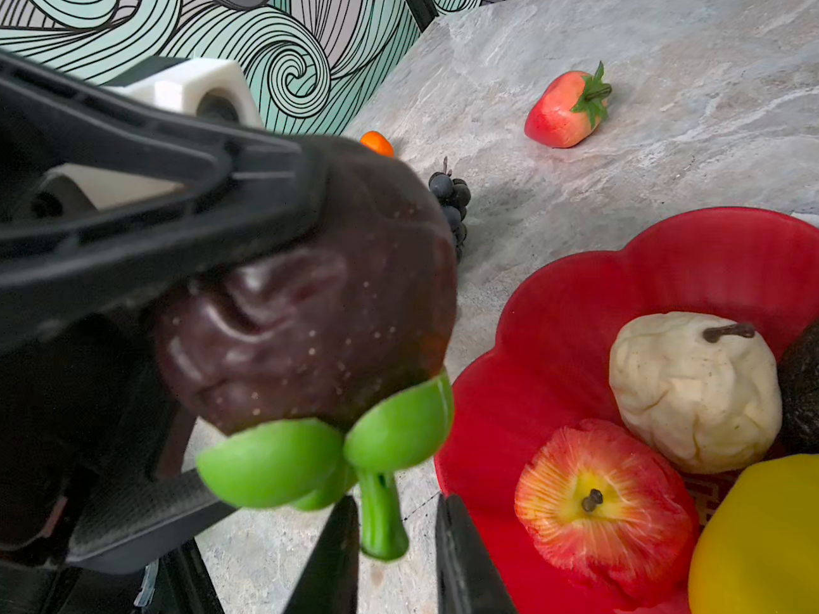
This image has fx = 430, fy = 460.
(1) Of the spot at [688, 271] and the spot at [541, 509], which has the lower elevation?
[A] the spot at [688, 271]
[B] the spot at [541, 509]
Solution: [A]
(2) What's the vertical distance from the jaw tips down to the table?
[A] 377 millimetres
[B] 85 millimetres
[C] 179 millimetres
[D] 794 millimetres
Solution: [C]
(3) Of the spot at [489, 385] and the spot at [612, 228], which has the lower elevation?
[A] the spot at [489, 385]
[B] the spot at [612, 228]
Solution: [B]
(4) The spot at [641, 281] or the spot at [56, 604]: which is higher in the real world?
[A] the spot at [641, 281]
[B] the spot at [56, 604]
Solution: [B]
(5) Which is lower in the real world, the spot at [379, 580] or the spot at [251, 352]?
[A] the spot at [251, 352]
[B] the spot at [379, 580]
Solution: [B]
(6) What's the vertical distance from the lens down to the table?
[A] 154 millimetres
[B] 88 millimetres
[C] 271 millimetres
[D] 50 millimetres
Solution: [C]
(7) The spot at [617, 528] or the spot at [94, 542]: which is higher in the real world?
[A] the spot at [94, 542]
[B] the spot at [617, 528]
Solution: [A]
